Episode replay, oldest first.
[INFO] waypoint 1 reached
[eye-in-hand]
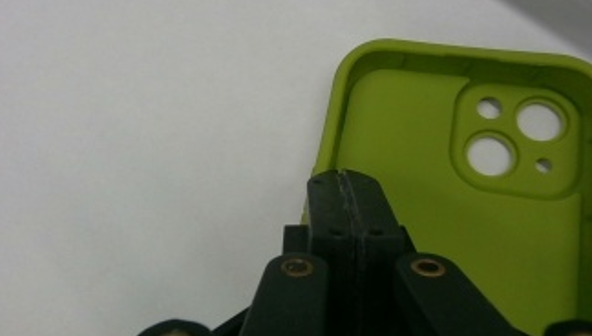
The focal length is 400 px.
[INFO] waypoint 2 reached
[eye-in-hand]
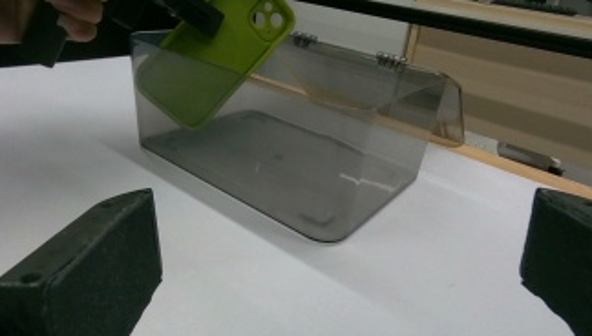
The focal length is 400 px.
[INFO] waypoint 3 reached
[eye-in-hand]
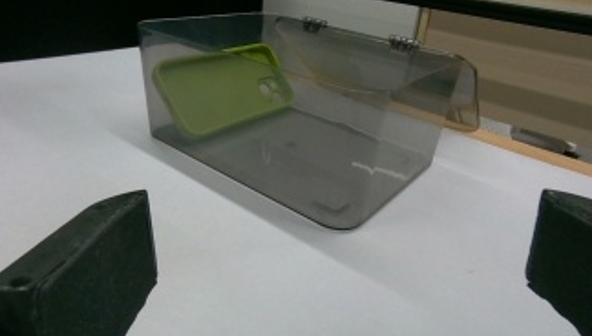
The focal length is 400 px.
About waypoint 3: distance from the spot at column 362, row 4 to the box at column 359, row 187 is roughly 1.450 m
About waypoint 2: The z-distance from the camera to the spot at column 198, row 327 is 0.200 m.
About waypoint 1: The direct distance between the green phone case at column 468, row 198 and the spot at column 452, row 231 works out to 0.010 m.
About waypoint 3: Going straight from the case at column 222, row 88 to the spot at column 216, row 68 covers 0.014 m.
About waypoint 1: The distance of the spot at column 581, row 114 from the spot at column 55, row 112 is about 0.179 m.
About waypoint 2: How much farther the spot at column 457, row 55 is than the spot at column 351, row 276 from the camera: 1.152 m.
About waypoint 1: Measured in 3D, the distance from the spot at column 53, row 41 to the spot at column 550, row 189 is 0.183 m.
